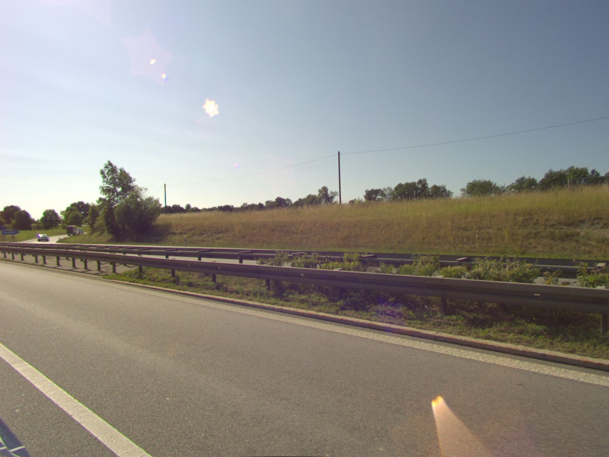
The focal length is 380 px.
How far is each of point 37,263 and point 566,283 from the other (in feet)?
75.8

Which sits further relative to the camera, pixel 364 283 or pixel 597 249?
pixel 597 249

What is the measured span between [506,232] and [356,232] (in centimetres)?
1057

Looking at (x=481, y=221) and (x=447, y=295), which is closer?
(x=447, y=295)

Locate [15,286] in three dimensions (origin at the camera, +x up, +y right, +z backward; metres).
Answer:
(-1.70, -8.70, -11.05)

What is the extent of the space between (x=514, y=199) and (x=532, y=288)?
24.5 meters

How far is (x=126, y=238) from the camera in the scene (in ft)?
177

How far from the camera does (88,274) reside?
47.2ft

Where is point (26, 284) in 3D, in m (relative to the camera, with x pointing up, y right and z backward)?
(-1.72, -8.80, -11.64)

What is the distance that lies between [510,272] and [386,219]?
84.0 ft

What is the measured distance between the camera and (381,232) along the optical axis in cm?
2881

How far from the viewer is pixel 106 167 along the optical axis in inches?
2237

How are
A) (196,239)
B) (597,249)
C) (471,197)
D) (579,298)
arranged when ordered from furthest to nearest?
(196,239)
(471,197)
(597,249)
(579,298)

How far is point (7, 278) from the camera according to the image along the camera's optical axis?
13.6 m

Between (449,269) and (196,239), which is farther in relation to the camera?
(196,239)

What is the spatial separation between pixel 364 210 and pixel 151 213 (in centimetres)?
3225

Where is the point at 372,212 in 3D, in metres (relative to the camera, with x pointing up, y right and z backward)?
(1.35, 5.97, -33.71)

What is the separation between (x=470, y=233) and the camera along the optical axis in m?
24.3

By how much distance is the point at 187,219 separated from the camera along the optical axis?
172ft

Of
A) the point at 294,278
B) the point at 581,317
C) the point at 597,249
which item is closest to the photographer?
the point at 581,317

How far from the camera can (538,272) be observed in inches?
245

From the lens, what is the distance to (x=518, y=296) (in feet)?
17.1

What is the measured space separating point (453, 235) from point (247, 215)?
30.0m
